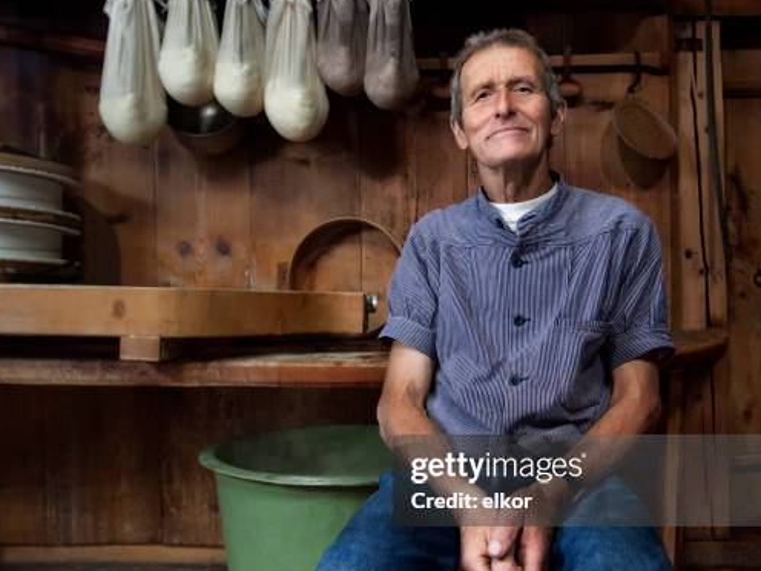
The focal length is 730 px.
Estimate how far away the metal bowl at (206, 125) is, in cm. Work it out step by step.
Endpoints: (168, 126), (243, 126)
Real size ≈ 20.3 cm
Size in the image = 243 − 168 = 75 px
Depth = focal length × real size ÷ size in the image = 730 × 20.3 ÷ 75 = 197.6 cm
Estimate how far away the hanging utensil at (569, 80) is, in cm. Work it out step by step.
Endpoints: (563, 50), (577, 104)
Real size ≈ 15.6 cm
Size in the image = √((577 − 563)² + (104 − 50)²) = 56 px
Depth = focal length × real size ÷ size in the image = 730 × 15.6 ÷ 56 = 203.4 cm
